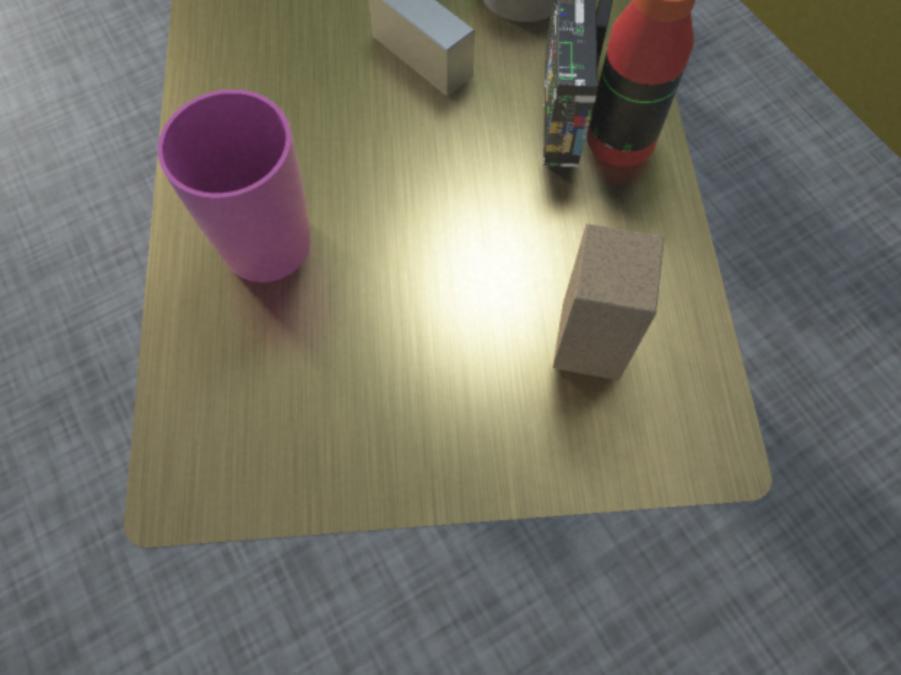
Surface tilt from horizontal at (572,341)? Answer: 90°.
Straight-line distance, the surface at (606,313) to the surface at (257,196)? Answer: 6.9 inches.
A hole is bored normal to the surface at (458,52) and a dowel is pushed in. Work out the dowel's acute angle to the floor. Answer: 1°.
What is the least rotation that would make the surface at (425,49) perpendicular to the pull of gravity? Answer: 90°.
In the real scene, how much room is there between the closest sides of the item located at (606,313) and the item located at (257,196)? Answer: 5.8 inches.
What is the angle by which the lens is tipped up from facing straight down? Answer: 24°.
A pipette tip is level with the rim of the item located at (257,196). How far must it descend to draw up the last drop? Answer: 3.5 inches.
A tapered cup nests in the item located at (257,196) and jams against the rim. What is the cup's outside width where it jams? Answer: 2.4 inches.
